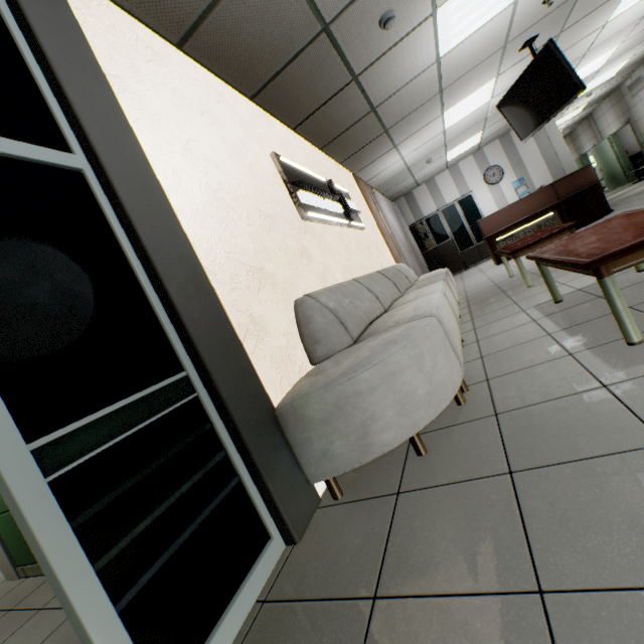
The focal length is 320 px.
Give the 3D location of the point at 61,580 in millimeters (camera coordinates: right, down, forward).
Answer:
(-707, 701, 875)

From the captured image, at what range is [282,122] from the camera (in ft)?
13.4

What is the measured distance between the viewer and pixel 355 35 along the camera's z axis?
3.29 metres

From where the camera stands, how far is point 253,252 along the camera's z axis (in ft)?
7.49

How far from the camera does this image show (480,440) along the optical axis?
161cm

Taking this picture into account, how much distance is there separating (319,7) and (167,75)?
1.54 metres

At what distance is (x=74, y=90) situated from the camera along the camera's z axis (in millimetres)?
1494

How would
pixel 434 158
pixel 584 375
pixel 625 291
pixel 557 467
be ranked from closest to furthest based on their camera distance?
pixel 557 467 < pixel 584 375 < pixel 625 291 < pixel 434 158

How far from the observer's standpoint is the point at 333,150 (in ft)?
18.0

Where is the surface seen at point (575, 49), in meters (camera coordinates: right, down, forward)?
(4.95, -5.33, 6.30)

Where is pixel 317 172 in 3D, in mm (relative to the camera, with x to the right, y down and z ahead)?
(-65, -2139, 4609)

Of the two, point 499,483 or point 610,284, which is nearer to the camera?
point 499,483

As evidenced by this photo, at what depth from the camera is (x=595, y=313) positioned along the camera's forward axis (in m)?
2.42

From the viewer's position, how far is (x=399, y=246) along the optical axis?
7902mm

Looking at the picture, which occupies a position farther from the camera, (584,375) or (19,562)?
(19,562)

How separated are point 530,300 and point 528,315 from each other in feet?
1.96

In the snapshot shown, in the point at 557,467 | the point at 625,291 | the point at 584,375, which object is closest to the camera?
the point at 557,467

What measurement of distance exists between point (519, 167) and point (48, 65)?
38.9 feet

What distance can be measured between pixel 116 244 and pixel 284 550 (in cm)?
163

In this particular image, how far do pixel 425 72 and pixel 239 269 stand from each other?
4.50 m

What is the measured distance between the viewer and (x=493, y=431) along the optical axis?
163cm

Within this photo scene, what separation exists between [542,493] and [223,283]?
69.0 inches

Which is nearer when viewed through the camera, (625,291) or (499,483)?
(499,483)
